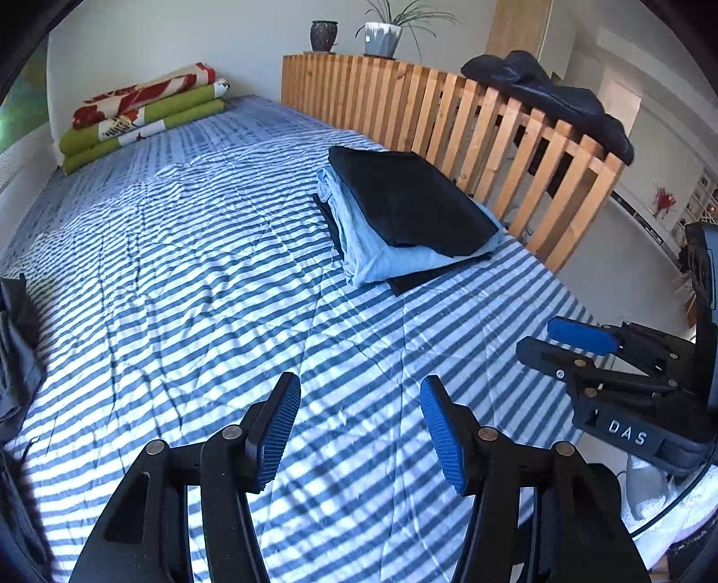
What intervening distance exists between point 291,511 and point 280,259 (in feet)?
0.921

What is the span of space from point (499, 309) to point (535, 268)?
0.153 metres

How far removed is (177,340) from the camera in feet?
0.808

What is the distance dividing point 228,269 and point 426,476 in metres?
0.312

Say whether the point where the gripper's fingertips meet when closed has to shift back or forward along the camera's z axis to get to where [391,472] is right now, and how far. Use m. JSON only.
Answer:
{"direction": "forward", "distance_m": 0.072}

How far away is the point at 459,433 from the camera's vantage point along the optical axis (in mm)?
82

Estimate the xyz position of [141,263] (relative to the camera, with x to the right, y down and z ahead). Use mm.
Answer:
(-313, -72, 302)

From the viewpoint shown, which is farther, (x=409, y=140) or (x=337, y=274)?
(x=409, y=140)

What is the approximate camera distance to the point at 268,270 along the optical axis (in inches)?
12.68

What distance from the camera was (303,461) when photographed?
20.0 centimetres

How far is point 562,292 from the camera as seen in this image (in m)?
0.375

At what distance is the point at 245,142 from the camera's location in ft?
1.899

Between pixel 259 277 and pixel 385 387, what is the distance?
191 mm

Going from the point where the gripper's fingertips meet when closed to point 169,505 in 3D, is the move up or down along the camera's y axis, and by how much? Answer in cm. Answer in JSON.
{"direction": "down", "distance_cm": 1.9}

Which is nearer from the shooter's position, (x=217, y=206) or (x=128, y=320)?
(x=128, y=320)

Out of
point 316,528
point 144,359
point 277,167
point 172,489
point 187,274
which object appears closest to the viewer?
point 172,489

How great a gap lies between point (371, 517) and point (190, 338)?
24.1cm

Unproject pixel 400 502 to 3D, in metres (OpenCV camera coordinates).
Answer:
(0.033, 0.154, 0.187)

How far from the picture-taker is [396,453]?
0.698 ft

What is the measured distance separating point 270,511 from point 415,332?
224 mm

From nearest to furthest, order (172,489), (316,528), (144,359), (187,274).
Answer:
1. (172,489)
2. (316,528)
3. (144,359)
4. (187,274)

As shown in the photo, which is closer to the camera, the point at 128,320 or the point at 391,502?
the point at 391,502

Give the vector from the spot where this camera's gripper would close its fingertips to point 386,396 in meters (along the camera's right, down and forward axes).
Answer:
(0.024, 0.041, 0.114)

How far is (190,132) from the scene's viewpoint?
25.97 inches

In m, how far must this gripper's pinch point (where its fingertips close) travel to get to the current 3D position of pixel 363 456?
0.113

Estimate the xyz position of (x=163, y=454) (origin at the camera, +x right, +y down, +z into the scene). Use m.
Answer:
(-0.063, 0.045, 0.064)

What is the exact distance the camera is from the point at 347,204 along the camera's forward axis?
331mm
